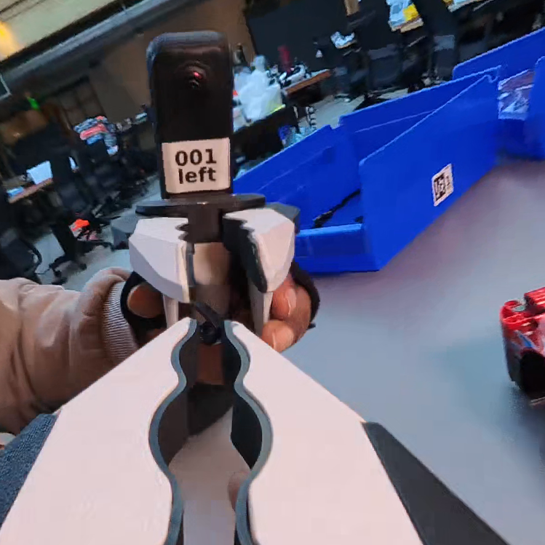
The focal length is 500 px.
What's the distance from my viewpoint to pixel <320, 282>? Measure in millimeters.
About 514 millimeters
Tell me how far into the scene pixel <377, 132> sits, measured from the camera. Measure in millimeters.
About 738 millimeters
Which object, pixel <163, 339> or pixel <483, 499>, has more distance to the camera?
Pixel <483, 499>
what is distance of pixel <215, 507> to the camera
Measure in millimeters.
About 262 millimeters
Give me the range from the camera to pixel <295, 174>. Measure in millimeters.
About 691 millimeters
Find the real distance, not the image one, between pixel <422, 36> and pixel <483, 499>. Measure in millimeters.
About 4887 millimeters
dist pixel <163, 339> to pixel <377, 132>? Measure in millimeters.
About 669 millimeters
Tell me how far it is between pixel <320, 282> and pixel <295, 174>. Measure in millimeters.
About 222 millimeters
